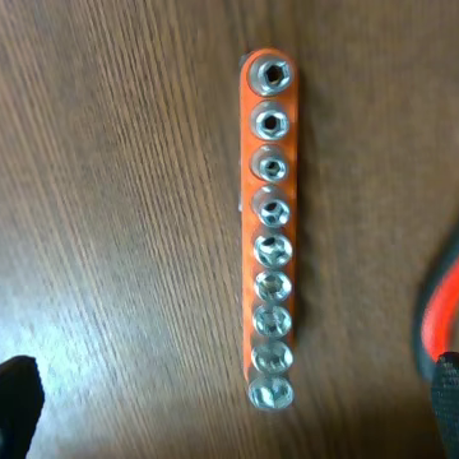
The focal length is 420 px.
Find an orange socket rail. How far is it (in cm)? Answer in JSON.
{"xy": [268, 87], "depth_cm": 11.6}
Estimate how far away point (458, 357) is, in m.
0.088
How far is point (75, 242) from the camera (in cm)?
14.8
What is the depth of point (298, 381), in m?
0.178
